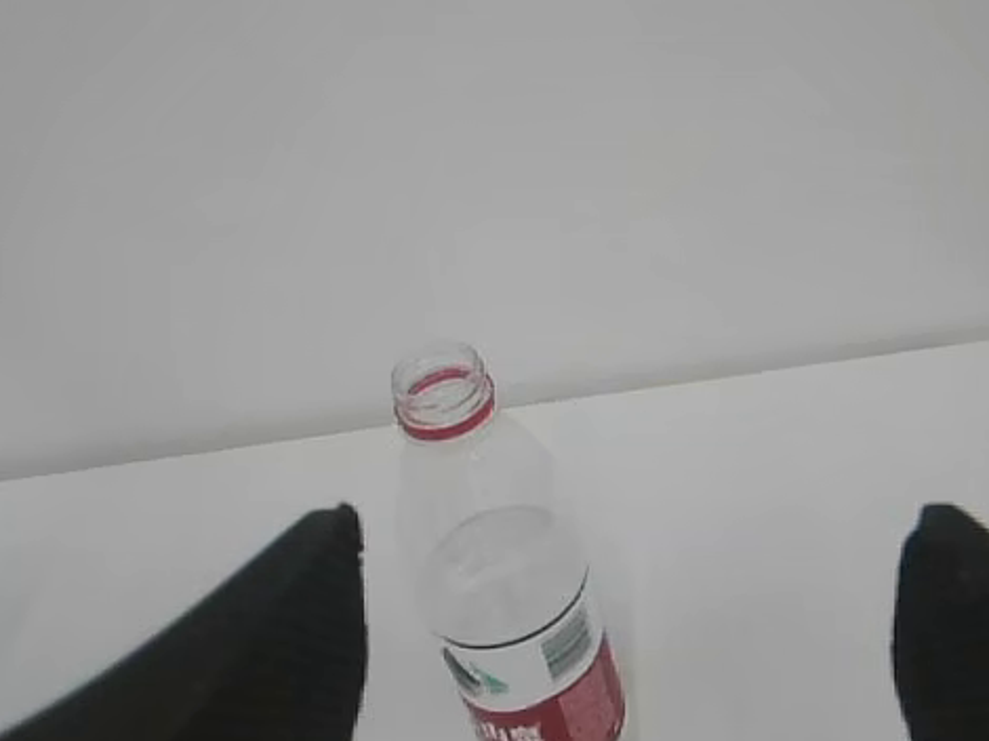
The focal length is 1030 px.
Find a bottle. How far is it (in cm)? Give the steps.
Position in the image: (512, 613)
Endpoints: (417, 589), (576, 541)
Span in the image = sqrt((576 - 417)**2 + (589 - 541)**2) = 166 px
Real span ~ 5.6 cm
Distance = focal length * real span / span in the image = 1030 * 5.6 / 166 = 34.7 cm
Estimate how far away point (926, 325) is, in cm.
65.5
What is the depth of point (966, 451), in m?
0.567
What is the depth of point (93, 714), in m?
0.076
